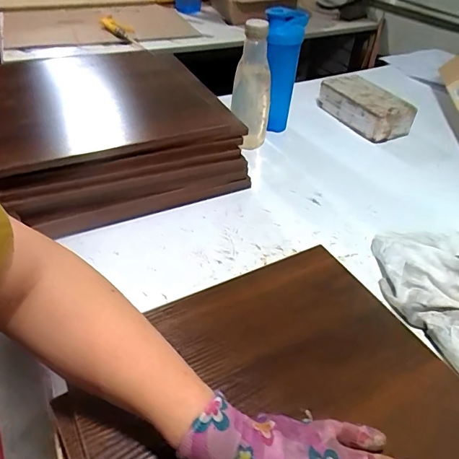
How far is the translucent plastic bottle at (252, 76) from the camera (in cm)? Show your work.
Edge pixels: (260, 19), (245, 149)
True size: about 25.0 cm
Size in the image = sqrt((260 - 245)^2 + (149 - 19)^2) = 131 px
Focal length: about 410 px
Depth = focal length * true size / size in the image = 410 * 25.0 / 131 = 78.2 cm
